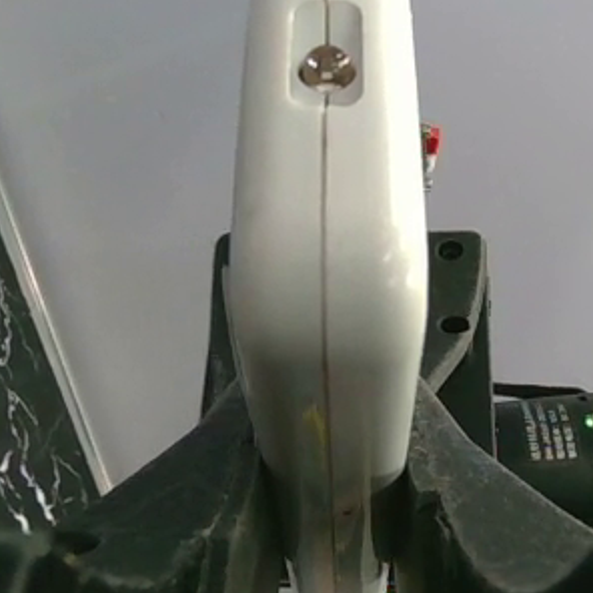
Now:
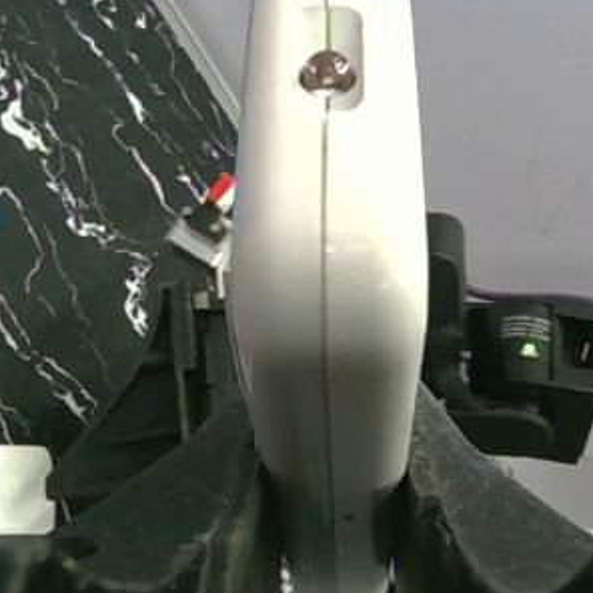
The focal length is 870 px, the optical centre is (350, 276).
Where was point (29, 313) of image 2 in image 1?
out of view
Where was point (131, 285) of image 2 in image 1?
out of view
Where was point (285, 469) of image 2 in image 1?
on the gripper
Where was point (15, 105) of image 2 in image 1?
out of view
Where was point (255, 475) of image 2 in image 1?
on the gripper
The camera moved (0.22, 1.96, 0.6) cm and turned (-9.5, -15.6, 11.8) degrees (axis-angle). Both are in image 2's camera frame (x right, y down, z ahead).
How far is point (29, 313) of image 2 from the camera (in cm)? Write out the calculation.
Match in image 1: out of view, so can't triangulate
Depth by eye ≈ 52.7 cm
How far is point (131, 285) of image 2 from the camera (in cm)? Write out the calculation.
Match in image 1: out of view, so can't triangulate
Depth by eye ≈ 60.6 cm
